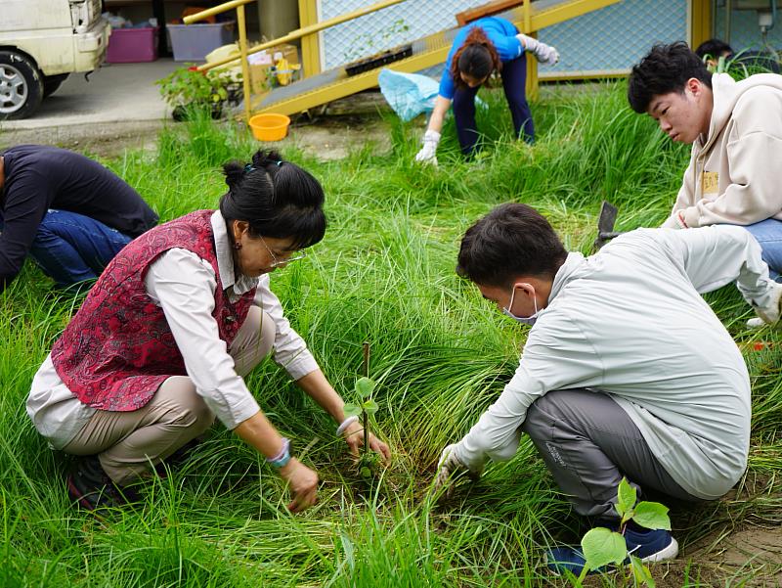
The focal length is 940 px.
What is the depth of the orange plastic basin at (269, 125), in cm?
664.5
